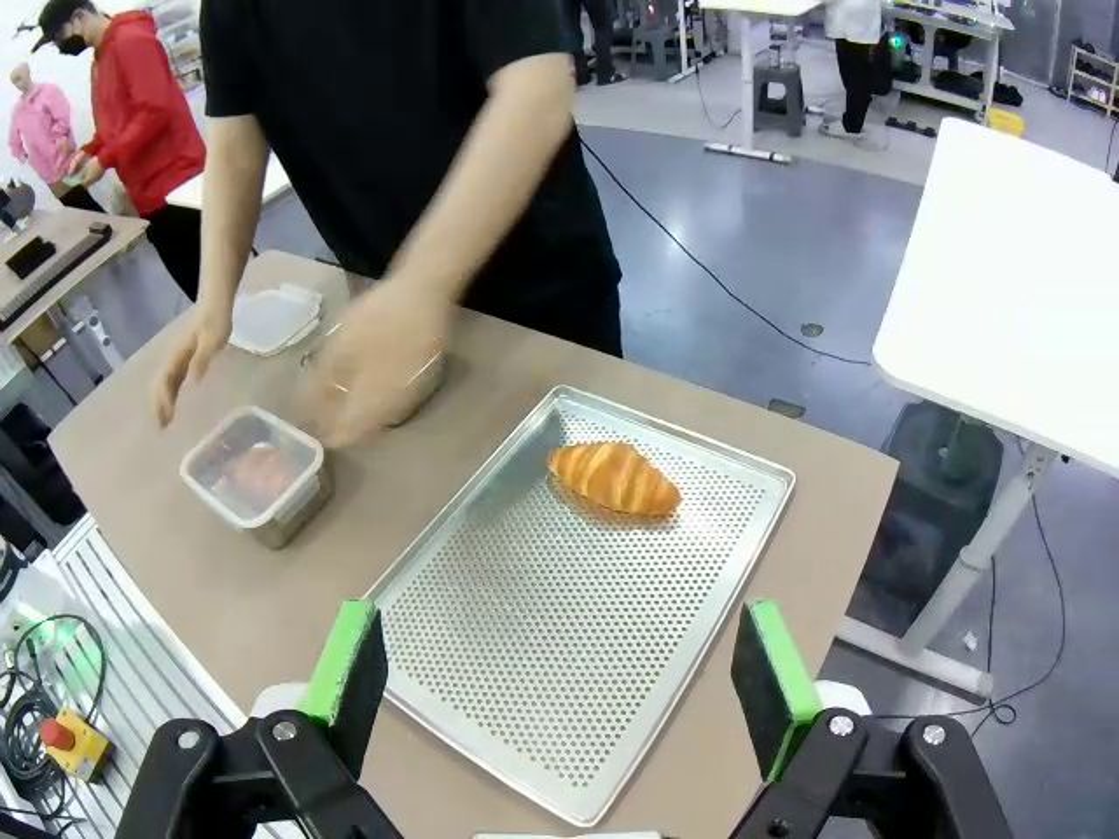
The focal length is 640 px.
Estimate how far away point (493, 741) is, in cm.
49.4
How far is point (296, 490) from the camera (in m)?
0.64
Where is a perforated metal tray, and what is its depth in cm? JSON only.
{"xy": [553, 621], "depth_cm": 56.8}
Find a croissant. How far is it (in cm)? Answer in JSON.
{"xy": [607, 472], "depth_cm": 62.0}
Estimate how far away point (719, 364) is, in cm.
205.7
